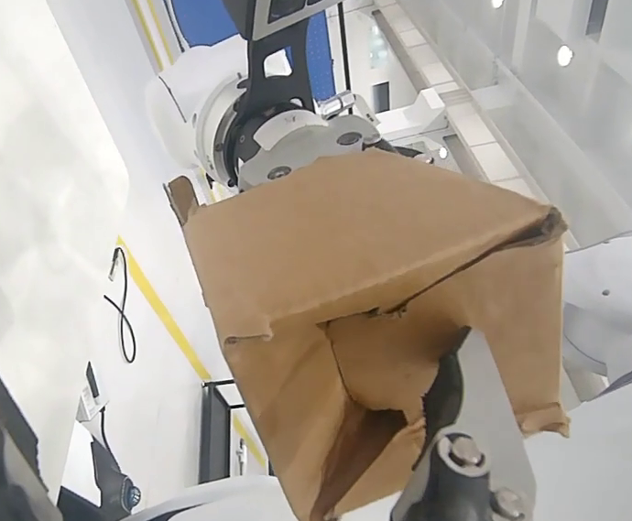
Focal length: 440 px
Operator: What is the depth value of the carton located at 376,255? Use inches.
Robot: The camera is 4.4 in from the carton located at 376,255.
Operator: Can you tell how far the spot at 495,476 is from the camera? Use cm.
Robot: About 8.6 cm from the camera.
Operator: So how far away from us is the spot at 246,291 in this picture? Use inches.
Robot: About 4.2 in from the camera.
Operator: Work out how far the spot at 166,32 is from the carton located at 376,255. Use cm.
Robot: It comes to 321.8 cm.
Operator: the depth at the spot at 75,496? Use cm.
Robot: Maybe 63.6 cm.
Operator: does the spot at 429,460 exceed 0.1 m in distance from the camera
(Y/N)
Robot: N
